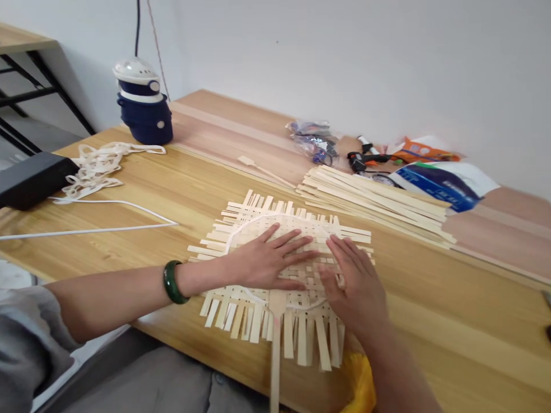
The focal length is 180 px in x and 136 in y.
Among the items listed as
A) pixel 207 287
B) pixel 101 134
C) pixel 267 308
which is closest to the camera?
pixel 207 287

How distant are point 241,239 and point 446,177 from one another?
52.7 cm

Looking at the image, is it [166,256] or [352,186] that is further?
[352,186]

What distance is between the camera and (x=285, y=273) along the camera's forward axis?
0.31m

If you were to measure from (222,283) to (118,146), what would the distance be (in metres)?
0.44

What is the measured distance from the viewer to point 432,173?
525 mm

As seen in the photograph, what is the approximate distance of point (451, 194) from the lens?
0.51 metres

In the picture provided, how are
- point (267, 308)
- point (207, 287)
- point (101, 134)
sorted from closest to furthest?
1. point (207, 287)
2. point (267, 308)
3. point (101, 134)

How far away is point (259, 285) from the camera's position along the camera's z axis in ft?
0.86

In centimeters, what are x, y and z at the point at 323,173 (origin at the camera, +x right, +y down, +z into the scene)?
(10.9, -10.4, 46.0)

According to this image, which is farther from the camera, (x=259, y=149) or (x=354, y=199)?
(x=259, y=149)

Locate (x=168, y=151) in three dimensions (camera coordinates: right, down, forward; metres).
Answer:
(-0.264, -0.183, 0.408)

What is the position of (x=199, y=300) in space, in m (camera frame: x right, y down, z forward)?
(-0.109, 0.180, 0.242)

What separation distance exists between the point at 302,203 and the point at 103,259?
38.8 centimetres

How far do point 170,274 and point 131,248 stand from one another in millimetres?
127

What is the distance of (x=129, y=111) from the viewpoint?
12.17 inches

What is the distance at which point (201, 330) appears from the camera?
0.736 ft

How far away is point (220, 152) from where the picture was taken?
1.473 ft

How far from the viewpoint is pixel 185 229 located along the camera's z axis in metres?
0.30

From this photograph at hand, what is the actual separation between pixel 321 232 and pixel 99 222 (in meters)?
0.41

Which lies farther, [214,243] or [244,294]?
[214,243]

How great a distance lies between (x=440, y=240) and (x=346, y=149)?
1.287ft

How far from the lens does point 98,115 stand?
924 millimetres
